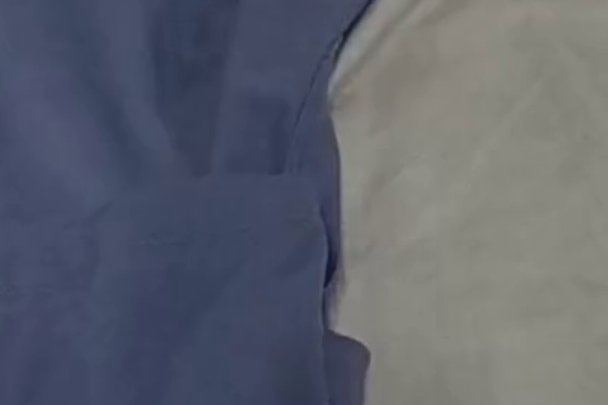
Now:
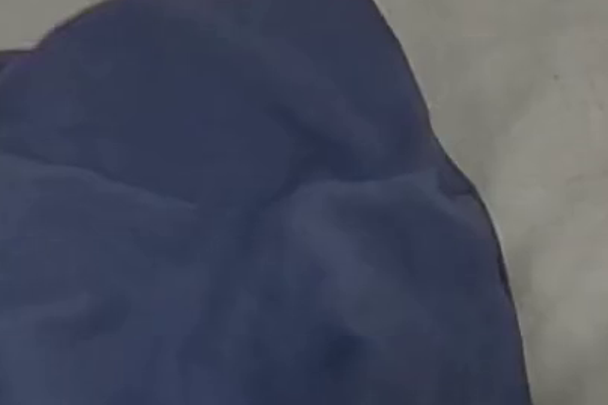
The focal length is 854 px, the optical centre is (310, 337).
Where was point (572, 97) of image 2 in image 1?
out of view
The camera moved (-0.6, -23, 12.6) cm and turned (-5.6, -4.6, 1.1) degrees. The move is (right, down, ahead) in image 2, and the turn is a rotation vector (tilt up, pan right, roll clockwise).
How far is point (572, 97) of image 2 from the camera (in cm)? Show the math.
Match in image 1: out of view, so can't triangulate
Depth ≈ 28.1 cm
